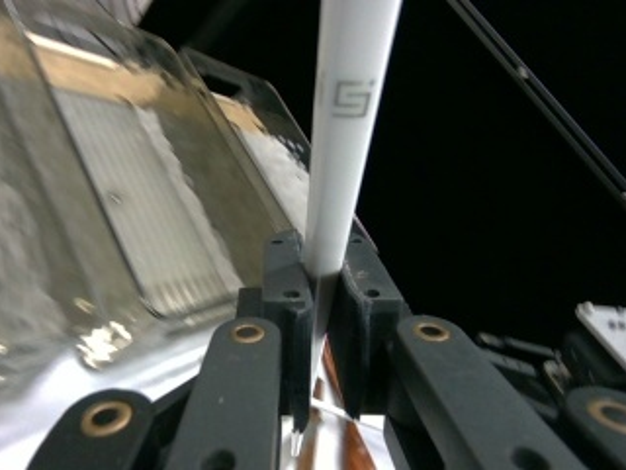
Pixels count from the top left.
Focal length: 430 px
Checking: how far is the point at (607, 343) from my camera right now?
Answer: 288 mm.
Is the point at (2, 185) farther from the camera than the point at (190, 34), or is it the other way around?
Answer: The point at (190, 34).
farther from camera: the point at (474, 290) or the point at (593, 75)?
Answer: The point at (474, 290).
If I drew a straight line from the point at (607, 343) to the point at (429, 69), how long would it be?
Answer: 1052 mm.
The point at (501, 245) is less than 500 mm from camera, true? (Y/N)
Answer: N.
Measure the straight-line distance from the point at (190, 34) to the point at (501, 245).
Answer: 1234 mm.
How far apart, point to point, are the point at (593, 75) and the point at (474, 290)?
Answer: 591 mm.
